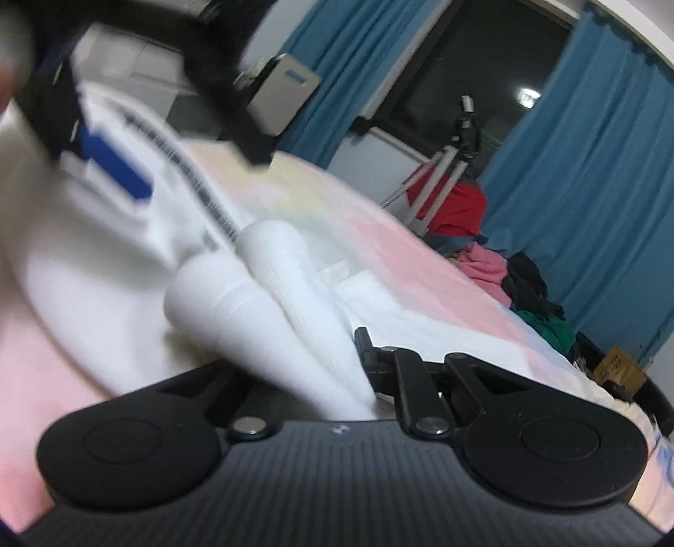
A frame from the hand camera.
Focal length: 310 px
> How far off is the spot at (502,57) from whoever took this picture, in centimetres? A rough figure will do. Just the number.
144
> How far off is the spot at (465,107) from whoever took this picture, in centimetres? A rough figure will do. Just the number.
106
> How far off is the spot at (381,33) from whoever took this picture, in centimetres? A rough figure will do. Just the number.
158
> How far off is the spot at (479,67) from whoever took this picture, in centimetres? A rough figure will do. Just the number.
152
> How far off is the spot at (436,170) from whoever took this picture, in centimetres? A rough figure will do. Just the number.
112
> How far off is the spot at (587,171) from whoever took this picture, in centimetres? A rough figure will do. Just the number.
122
